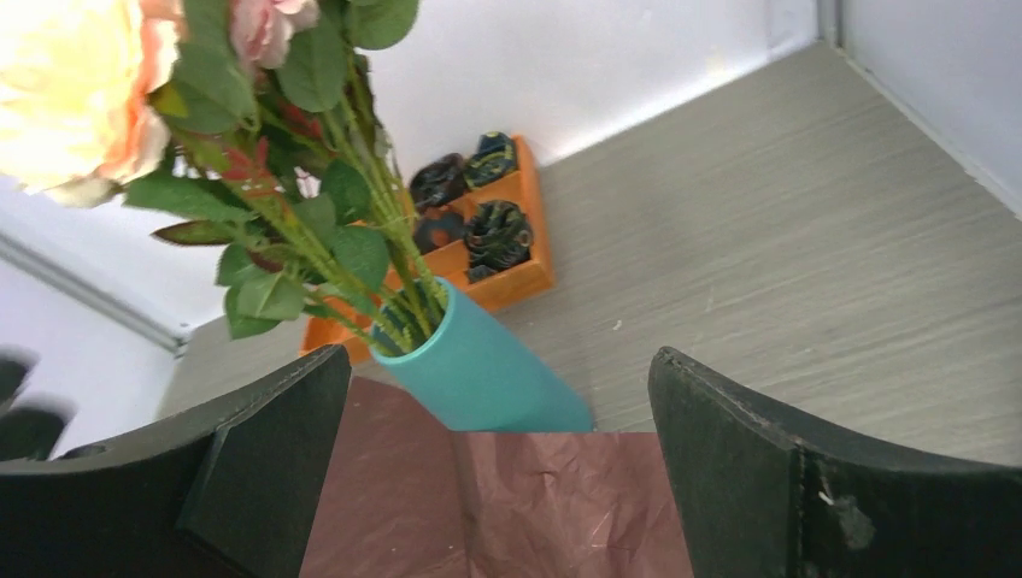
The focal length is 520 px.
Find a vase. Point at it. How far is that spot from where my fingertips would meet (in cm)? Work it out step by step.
Where the fingertips would meet: at (494, 359), depth ≈ 14.9 cm
Vase: at (474, 373), depth ≈ 34.6 cm
Ahead = object depth - fingertip depth = 34.6 - 14.9 = 19.7 cm
Right of the fingertips ≈ -1.7 cm
Down from the fingertips ≈ 3.4 cm
Total distance = √(ahead² + right² + down²) = √(19.7² + (-1.7)² + 3.4²) = 20.1 cm
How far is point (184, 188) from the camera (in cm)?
20.3
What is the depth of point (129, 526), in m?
0.06
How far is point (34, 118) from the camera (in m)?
0.16
